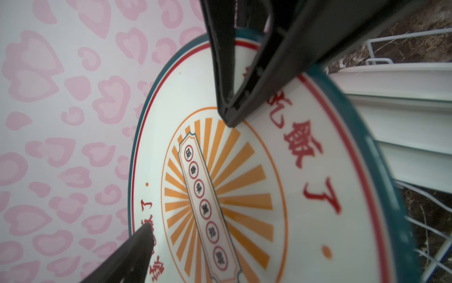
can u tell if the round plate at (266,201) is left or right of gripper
right
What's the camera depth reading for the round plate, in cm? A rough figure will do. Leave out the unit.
9
